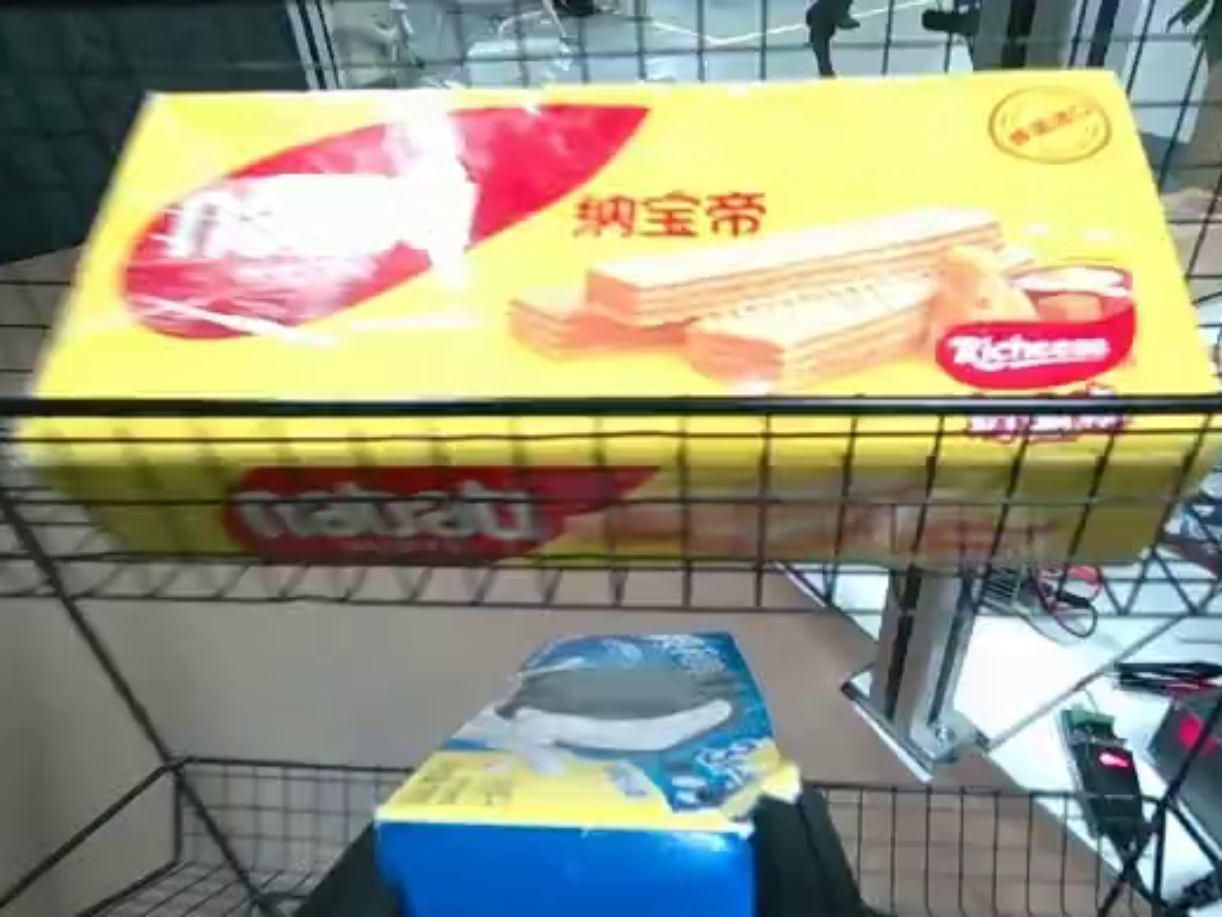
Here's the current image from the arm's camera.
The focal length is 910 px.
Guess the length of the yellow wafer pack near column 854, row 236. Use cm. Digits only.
19.5
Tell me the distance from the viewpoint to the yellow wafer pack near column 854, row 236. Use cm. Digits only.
16.0
